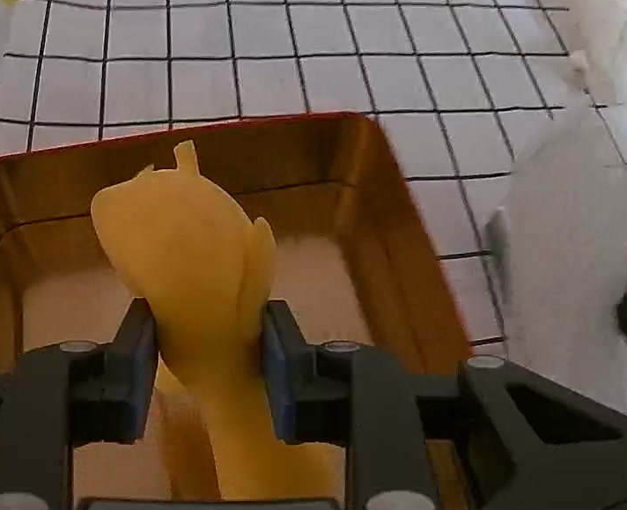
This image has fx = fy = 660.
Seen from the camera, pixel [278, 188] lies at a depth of 31.8 centimeters.
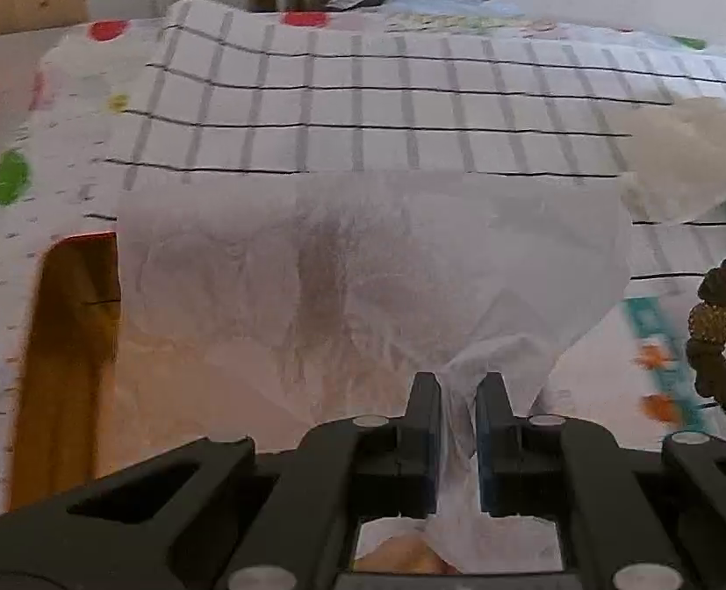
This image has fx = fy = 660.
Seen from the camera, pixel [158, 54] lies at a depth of 47.0 centimeters.
